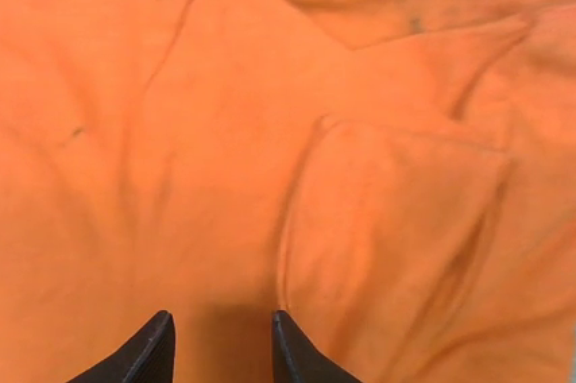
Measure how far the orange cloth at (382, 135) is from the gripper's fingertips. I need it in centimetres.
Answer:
8.3 cm
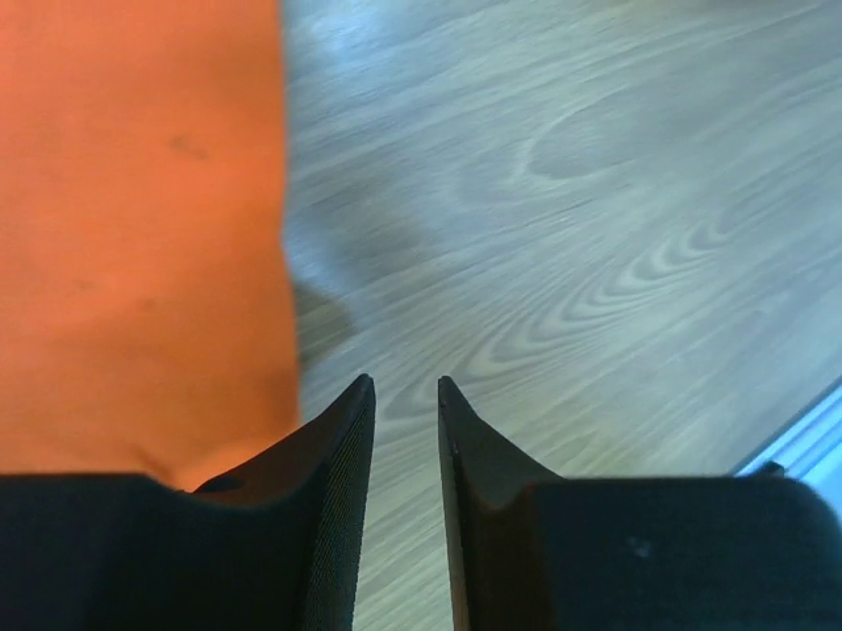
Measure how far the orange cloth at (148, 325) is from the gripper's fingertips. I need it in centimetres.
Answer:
7.2 cm
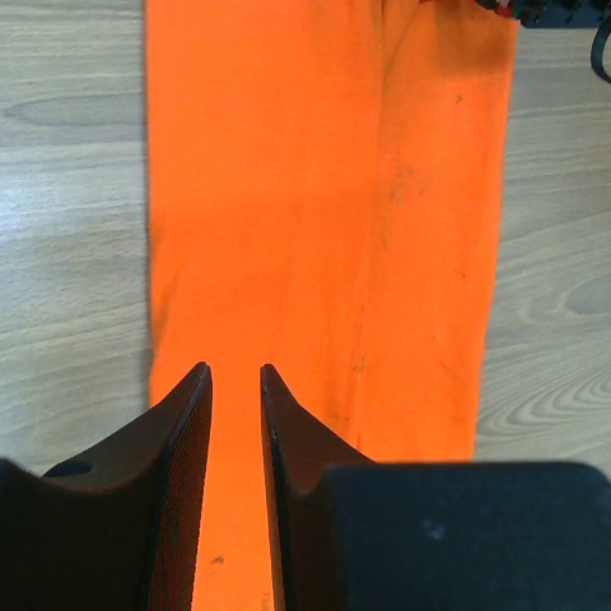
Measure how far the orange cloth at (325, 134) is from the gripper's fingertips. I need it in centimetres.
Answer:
16.2 cm
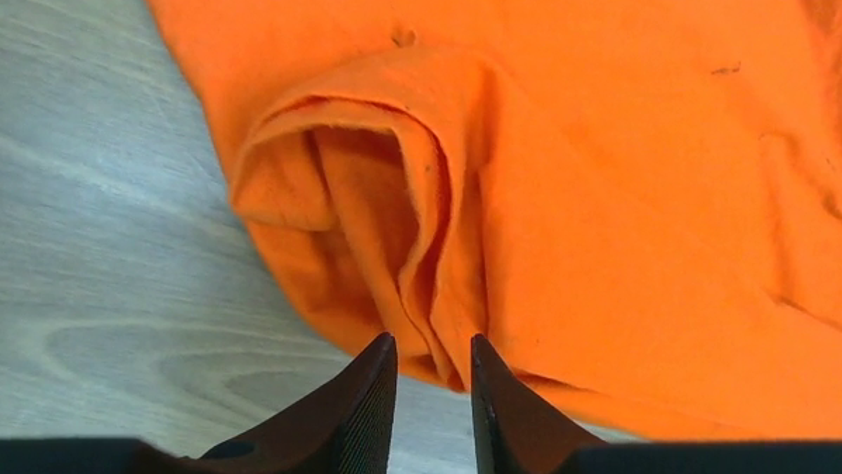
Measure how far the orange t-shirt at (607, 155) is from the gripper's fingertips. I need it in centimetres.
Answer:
13.1 cm
